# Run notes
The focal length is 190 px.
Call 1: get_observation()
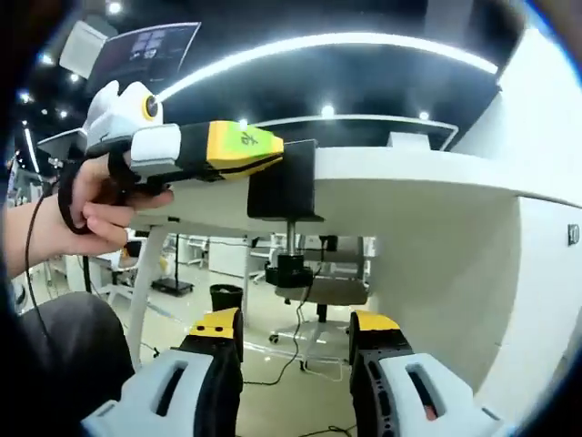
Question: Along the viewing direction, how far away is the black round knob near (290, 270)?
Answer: 139 mm

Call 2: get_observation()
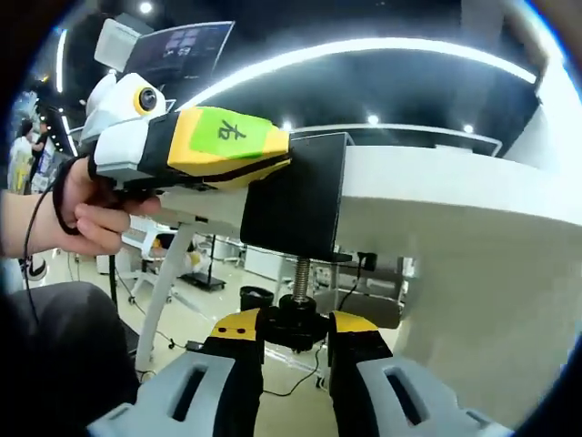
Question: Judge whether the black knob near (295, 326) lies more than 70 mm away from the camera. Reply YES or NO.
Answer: YES

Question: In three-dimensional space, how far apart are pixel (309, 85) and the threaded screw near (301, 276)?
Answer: 3035 mm

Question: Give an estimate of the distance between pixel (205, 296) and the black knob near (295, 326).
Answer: 1893 mm

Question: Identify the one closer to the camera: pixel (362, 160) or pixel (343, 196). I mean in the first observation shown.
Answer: pixel (362, 160)

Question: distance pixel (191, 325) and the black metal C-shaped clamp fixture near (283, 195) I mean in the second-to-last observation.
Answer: 1472 mm

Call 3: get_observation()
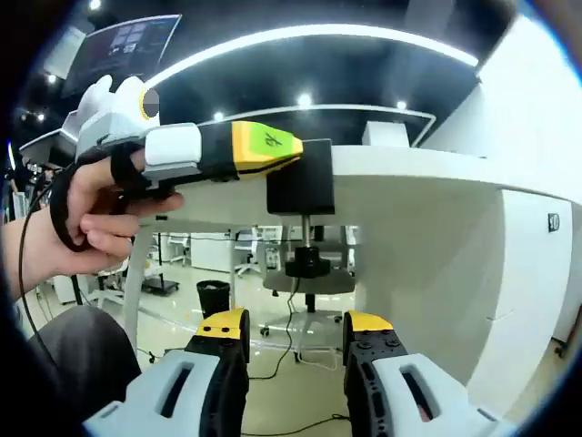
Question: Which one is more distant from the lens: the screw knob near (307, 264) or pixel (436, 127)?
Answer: pixel (436, 127)

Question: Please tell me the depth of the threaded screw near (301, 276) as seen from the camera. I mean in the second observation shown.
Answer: 98 mm

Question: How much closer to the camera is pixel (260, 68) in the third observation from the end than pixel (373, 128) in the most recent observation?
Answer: 885 mm

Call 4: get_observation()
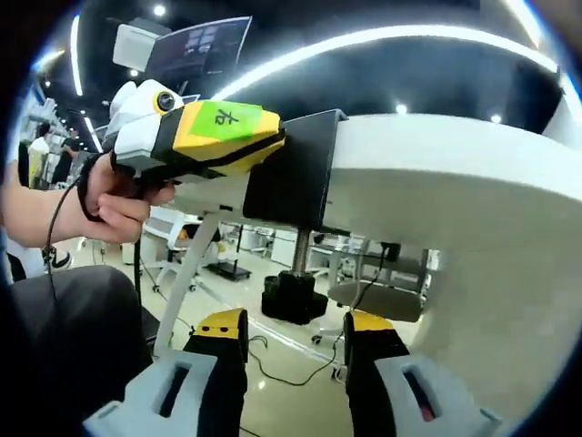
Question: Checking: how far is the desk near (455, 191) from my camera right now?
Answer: 59 mm

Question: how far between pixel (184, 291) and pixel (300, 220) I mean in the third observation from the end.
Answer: 2018 mm

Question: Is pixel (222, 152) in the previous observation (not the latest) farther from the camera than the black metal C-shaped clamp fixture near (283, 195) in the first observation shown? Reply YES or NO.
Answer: NO

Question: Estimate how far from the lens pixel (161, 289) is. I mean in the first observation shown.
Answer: 1633 mm

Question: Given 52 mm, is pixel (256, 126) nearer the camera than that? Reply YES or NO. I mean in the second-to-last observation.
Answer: NO

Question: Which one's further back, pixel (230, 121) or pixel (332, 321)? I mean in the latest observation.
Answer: pixel (332, 321)

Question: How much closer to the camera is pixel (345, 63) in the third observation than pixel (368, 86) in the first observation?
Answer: 346 mm

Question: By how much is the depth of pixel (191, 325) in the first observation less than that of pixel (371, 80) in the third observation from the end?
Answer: 912 mm

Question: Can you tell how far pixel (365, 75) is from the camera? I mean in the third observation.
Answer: 2064 mm

